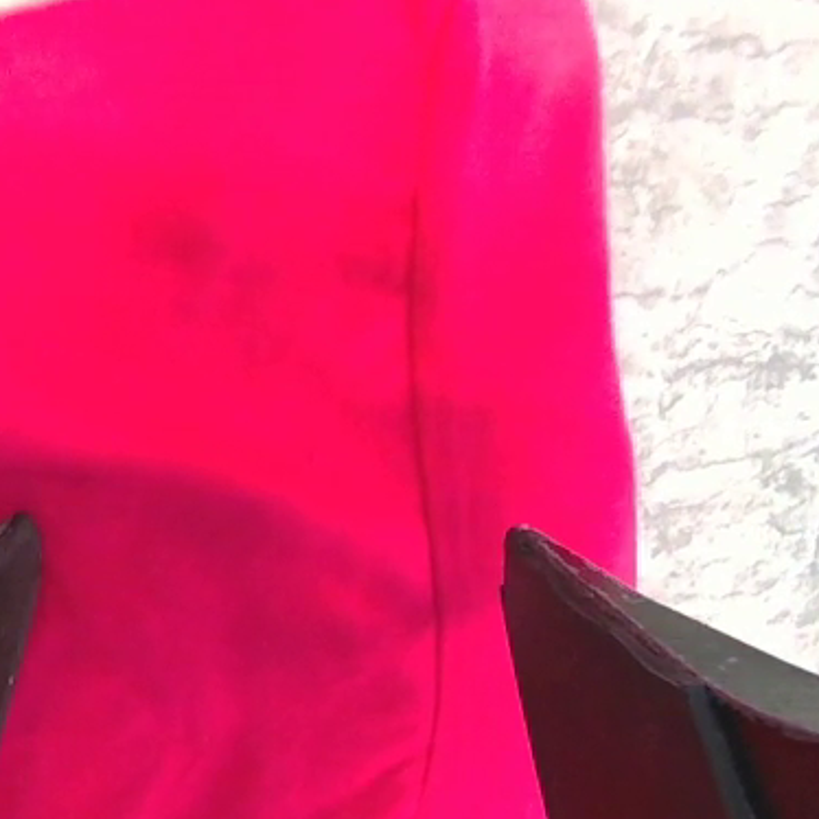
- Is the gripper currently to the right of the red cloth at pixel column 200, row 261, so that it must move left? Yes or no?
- yes
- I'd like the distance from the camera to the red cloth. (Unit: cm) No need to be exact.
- 16cm
